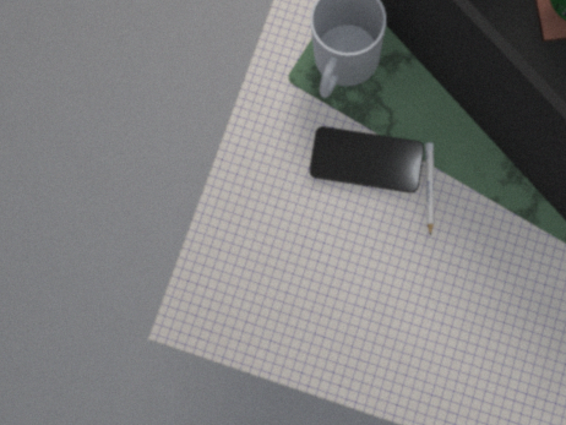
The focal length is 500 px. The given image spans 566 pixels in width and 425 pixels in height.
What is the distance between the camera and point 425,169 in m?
0.617

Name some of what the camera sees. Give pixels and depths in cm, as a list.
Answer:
- mug [347,31]: 64.9 cm
- phone [366,159]: 62.4 cm
- pencil [429,185]: 61.0 cm

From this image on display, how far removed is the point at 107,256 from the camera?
1506mm

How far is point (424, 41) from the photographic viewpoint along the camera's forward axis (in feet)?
1.912

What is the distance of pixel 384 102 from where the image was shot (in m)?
0.637

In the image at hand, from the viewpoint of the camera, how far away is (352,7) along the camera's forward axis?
604mm

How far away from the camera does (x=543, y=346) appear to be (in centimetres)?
58.5

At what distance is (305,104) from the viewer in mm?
651

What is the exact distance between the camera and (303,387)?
0.615 m
